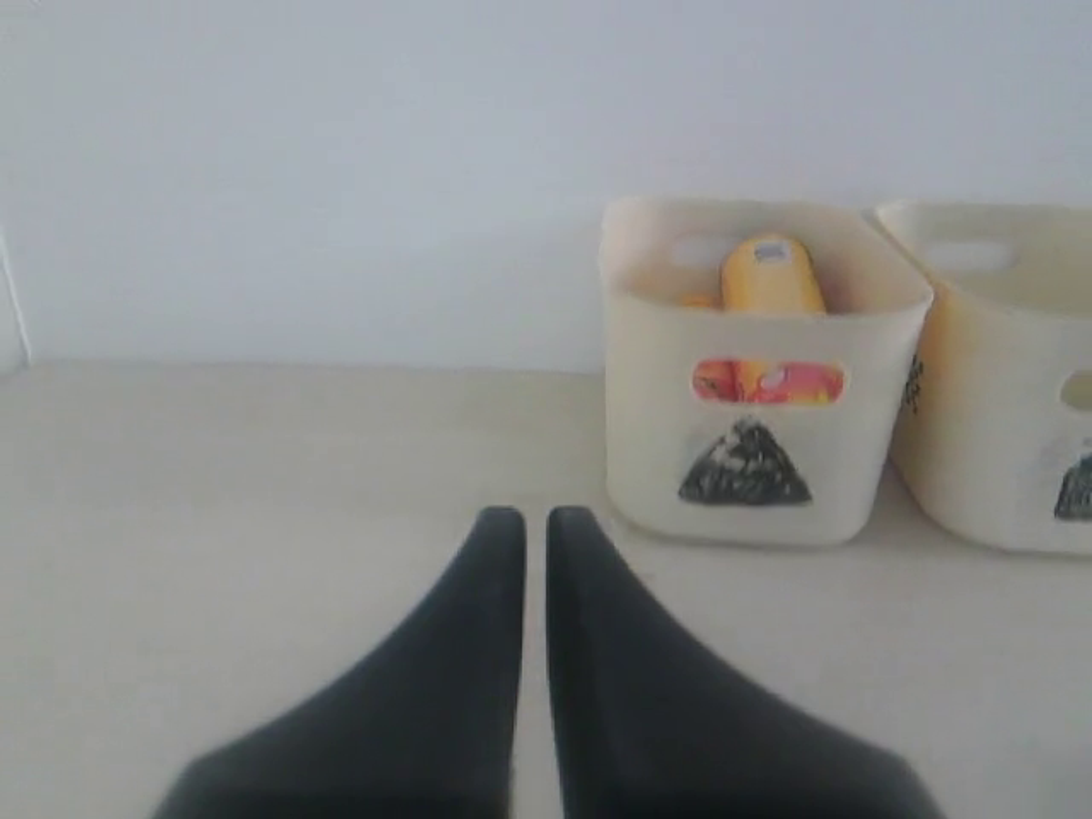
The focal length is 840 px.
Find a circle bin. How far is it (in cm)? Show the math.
Pixel: (790, 468)
Edges: (606, 366), (905, 378)
Size in the image = √((905 − 606)² + (378 − 366)²) = 299 px
Real size ≈ 15.8 cm
Depth = focal length × real size / size in the image = 840 × 15.8 / 299 = 44.4 cm
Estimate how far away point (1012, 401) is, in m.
0.46
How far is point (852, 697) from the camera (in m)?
0.39
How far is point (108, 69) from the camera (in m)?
0.62
